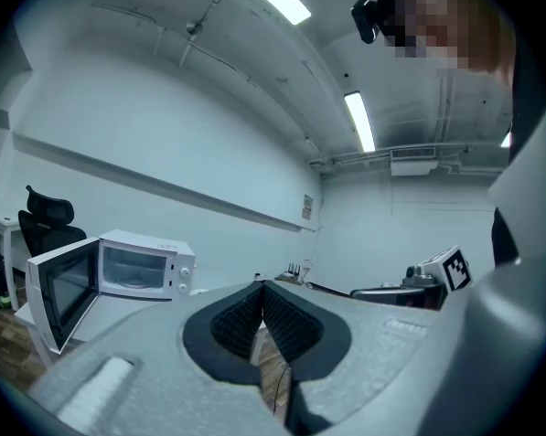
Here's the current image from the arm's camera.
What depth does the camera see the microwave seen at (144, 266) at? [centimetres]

Around 60.9 cm.

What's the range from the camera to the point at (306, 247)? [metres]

The point at (306, 247) sits about 3.343 m away.

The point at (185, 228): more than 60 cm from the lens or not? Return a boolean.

True

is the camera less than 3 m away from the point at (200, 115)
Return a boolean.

True

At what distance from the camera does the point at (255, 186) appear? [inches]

Roughly 81.0 in.

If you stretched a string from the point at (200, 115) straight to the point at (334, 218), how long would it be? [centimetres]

About 341.9 cm.

